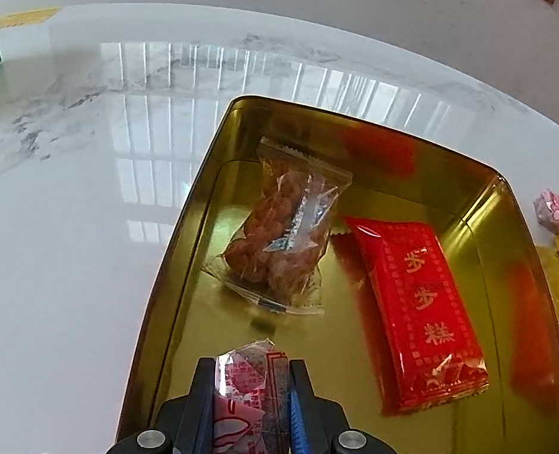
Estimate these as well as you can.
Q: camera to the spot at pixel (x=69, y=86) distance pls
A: 26.6 centimeters
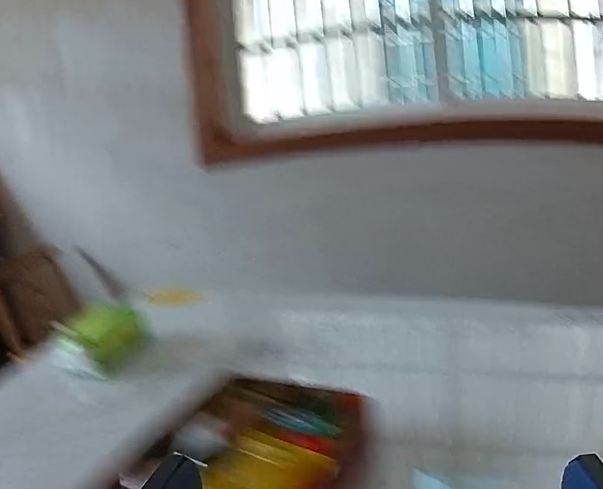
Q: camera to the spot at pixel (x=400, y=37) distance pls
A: 135.3 centimeters
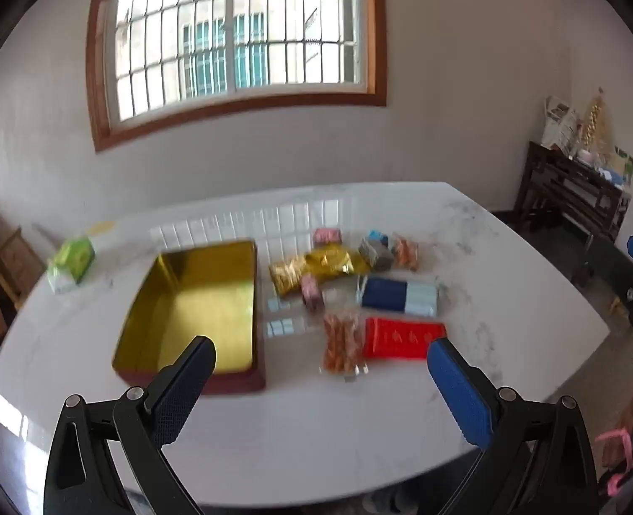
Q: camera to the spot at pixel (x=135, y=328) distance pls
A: 27.3 centimeters
